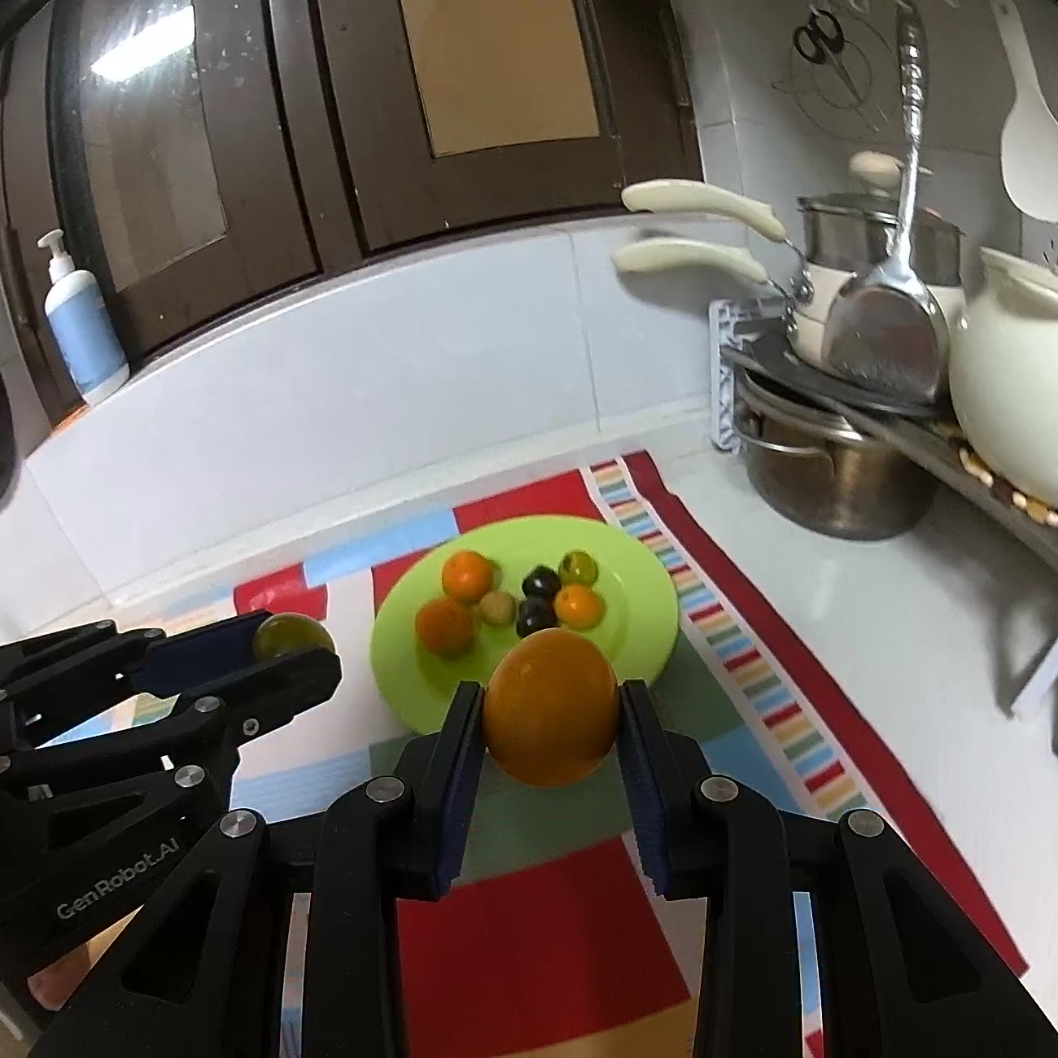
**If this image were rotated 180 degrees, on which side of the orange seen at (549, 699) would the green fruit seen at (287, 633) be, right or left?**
right

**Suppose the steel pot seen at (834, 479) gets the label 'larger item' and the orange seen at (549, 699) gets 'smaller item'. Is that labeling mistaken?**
no

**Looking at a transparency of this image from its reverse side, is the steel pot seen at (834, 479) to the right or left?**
left

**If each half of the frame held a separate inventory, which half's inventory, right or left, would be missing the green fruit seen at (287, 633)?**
right

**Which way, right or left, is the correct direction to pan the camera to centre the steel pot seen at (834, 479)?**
right

